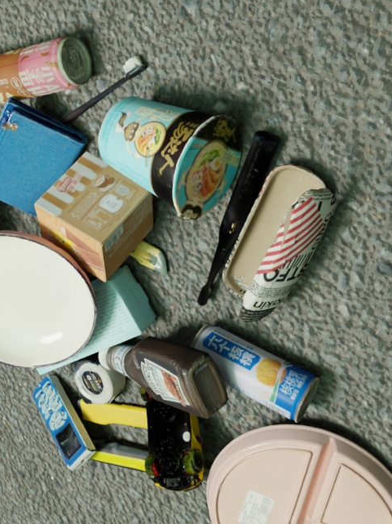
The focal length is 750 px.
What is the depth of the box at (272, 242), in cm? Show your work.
Endpoints: (312, 172), (240, 319)
Actual span ≈ 16.4 cm
Span in the image = √((312 - 240)² + (319 - 172)²) = 164 px
Distance = focal length × actual span / span in the image = 750 × 16.4 / 164 = 75.0 cm
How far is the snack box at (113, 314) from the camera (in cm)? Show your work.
Endpoints: (36, 369), (154, 312)
Actual span ≈ 16.2 cm
Span in the image = √((154 - 36)² + (369 - 312)²) = 131 px
Distance = focal length × actual span / span in the image = 750 × 16.2 / 131 = 92.7 cm
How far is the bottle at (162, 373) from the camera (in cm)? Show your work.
Endpoints: (100, 351), (227, 400)
Actual span ≈ 15.6 cm
Span in the image = √((227 - 100)² + (400 - 351)²) = 136 px
Distance = focal length × actual span / span in the image = 750 × 15.6 / 136 = 86.0 cm
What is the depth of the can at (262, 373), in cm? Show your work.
Endpoints: (192, 342), (309, 401)
Actual span ≈ 14.3 cm
Span in the image = √((309 - 192)² + (401 - 342)²) = 131 px
Distance = focal length × actual span / span in the image = 750 × 14.3 / 131 = 81.9 cm
